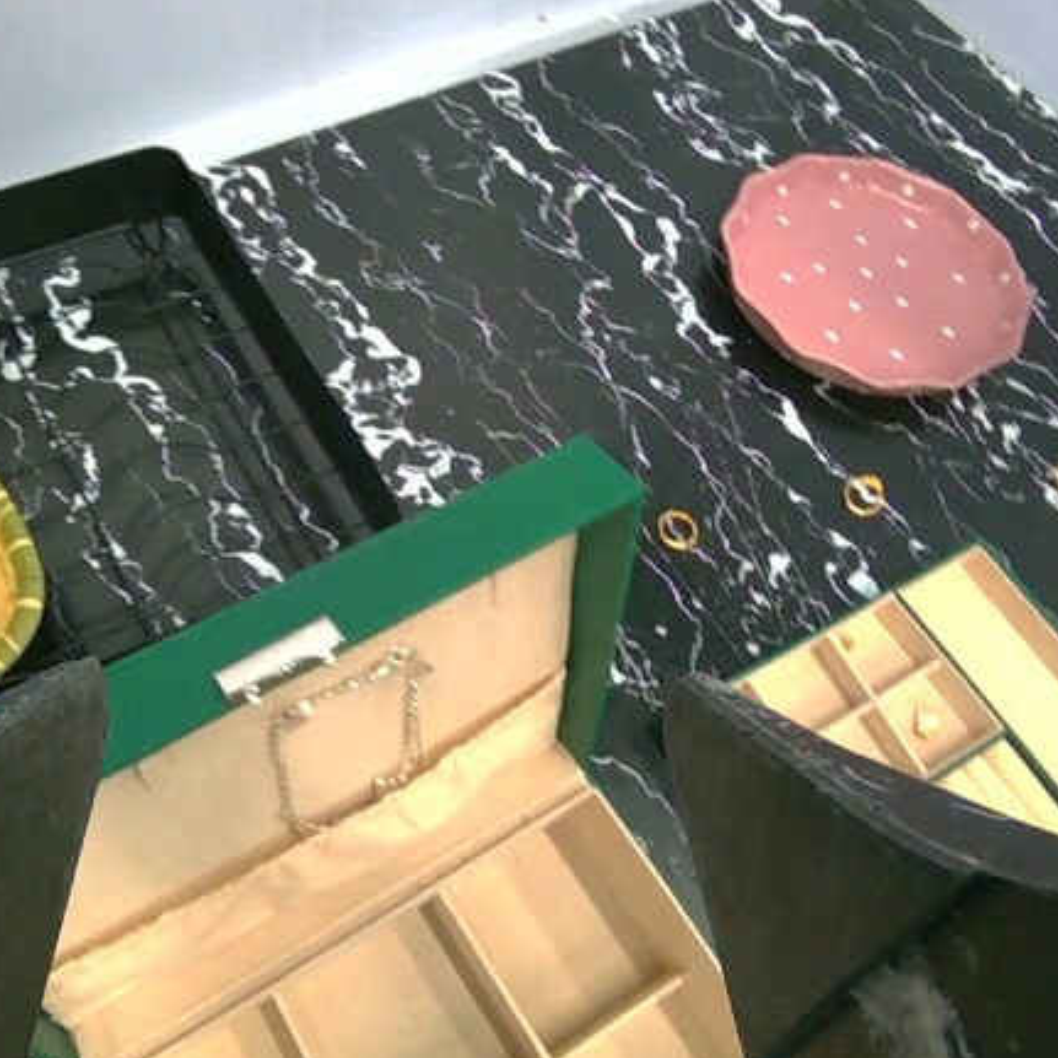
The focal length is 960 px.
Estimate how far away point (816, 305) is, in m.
0.599
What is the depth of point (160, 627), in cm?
48.0
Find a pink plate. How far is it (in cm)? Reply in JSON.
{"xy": [870, 268], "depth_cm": 61.9}
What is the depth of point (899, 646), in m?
0.498
